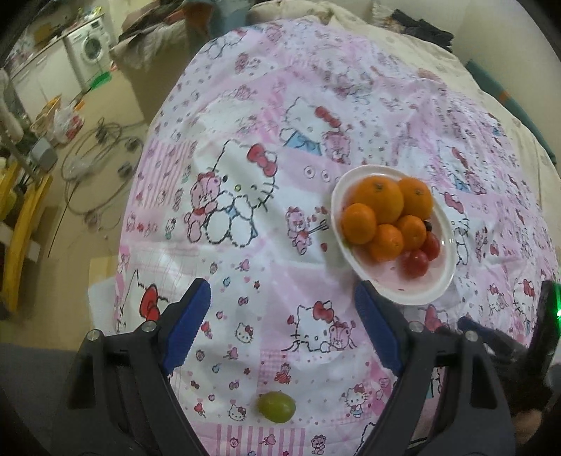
How much is the distance from the pink cartoon bedcover at <245, 105> to the dark grape at <427, 225>? Give it in cm. No need to be exact. Answer: 31
how far between the white plate at <414, 294> and the point at <199, 301>
Give it in cm. No need to be exact. Answer: 22
Checking: how far is the point at <279, 123> from the oranges at <379, 198>? Give it in cm. No need to be exact. Answer: 17
Who is nearer to the camera, the oranges at <379, 198> or the pink cartoon bedcover at <245, 105>? Answer: oranges
